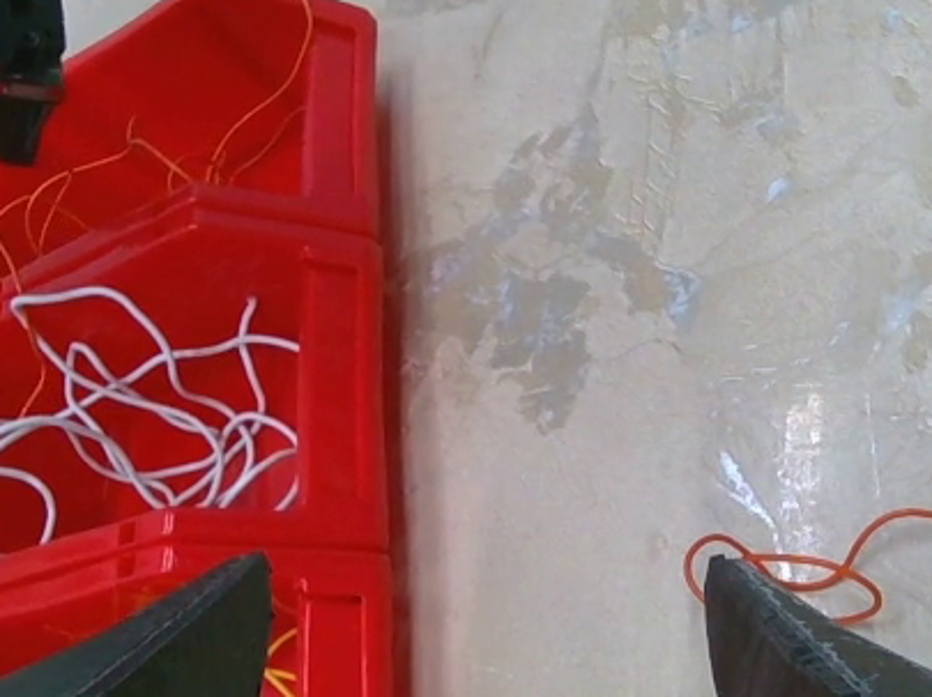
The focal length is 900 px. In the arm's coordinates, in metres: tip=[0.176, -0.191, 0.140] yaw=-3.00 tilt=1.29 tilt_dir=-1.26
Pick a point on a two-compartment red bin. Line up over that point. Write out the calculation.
Two-compartment red bin: at (201, 189)
Going straight down, the gripper lands at: (725, 678)
Gap right in the picture ≈ -0.145 m
Gap up in the picture ≈ 0.164 m
Picture right, in the arm's axes = (cos(yaw), sin(yaw)) = (cos(-3.00), sin(-3.00)) = (-0.990, -0.141)
Picture up, in the arm's axes = (-sin(yaw), cos(yaw)) = (0.141, -0.990)
Move = gap right * picture right + gap up * picture up = -0.145 * (-0.990, -0.141) + 0.164 * (0.141, -0.990) = (0.167, -0.142) m
New position = tip + move = (0.176, -0.191) + (0.167, -0.142) = (0.343, -0.333) m
Length of the move = sqrt(0.167^2 + (-0.142)^2) = 0.219 m
Lined up to begin with (within 0.02 m)? 0.219 >= 0.02, so no
